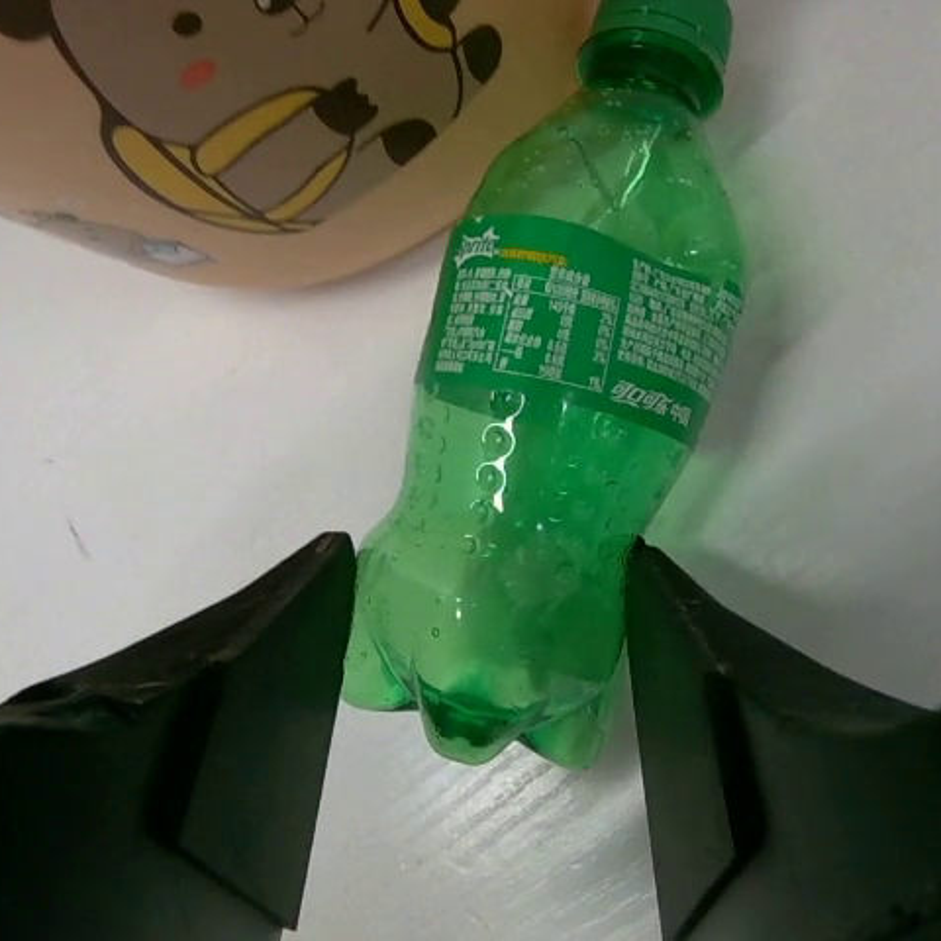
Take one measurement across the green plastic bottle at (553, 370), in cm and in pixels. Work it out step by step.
Physical span: about 5.3 cm
Edge pixels: (428, 334), (707, 414)
Span in pixels = sqrt((707 - 428)^2 + (414 - 334)^2) = 290 px
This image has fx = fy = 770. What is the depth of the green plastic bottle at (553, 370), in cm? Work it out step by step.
Distance = focal length * physical span / span in pixels = 770 * 5.3 / 290 = 14.1 cm
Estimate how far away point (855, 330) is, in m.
0.168
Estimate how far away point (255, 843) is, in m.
0.096
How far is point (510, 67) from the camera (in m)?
0.171
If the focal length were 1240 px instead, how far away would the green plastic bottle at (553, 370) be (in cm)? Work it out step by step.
Distance = focal length * physical span / span in pixels = 1240 * 5.3 / 290 = 22.7 cm
